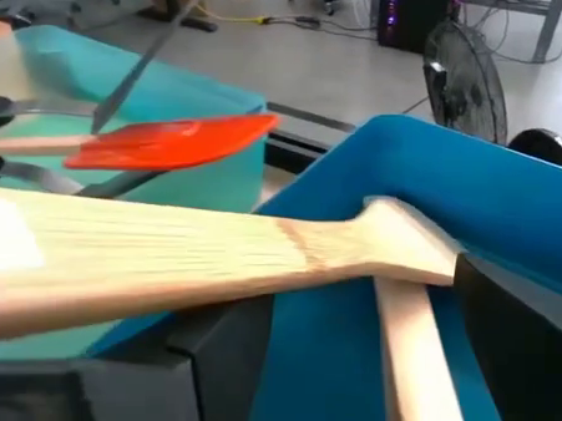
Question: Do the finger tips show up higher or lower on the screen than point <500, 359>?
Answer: higher

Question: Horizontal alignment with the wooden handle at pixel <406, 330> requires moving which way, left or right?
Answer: right

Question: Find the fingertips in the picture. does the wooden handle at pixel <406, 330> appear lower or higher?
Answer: lower

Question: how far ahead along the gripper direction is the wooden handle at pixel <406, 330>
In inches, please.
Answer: 0.8

